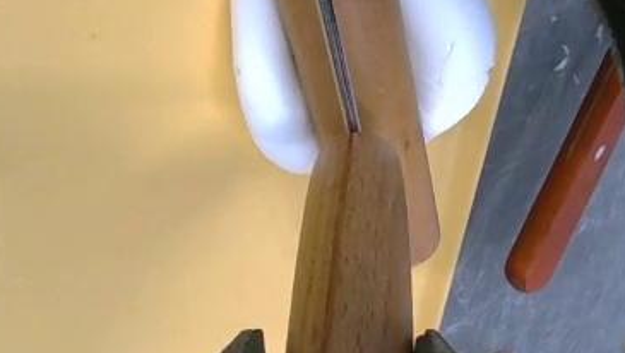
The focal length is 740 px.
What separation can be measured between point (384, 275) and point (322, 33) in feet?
0.213

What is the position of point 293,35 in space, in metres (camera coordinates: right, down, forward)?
(-0.004, -0.034, 0.187)

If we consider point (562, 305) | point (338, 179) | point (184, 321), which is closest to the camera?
point (338, 179)

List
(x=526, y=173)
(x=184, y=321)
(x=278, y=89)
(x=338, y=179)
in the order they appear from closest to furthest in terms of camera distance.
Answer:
(x=338, y=179), (x=278, y=89), (x=184, y=321), (x=526, y=173)

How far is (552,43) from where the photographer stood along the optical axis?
1.017 ft

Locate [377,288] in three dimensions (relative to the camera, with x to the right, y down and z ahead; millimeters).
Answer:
(12, 21, 134)

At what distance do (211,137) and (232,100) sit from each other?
0.042ft

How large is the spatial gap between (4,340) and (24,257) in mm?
28

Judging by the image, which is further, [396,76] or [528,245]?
[528,245]

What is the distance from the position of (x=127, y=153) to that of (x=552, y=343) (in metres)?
0.357

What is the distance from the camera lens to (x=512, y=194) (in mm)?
349

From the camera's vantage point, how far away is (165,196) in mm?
226

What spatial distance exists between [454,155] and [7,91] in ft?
0.577

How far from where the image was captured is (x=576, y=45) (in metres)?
0.320

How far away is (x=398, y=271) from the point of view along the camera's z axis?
0.141m

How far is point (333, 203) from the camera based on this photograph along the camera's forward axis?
150 mm

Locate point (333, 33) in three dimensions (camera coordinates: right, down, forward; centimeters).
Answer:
(0.5, -3.2, 17.3)

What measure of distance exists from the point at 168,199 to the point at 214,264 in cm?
3.5

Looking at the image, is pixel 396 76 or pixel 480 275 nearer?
pixel 396 76

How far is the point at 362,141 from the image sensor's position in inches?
6.55

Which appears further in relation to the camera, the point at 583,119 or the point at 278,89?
the point at 583,119

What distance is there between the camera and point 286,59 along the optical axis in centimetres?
19.9

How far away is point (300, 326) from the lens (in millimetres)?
127
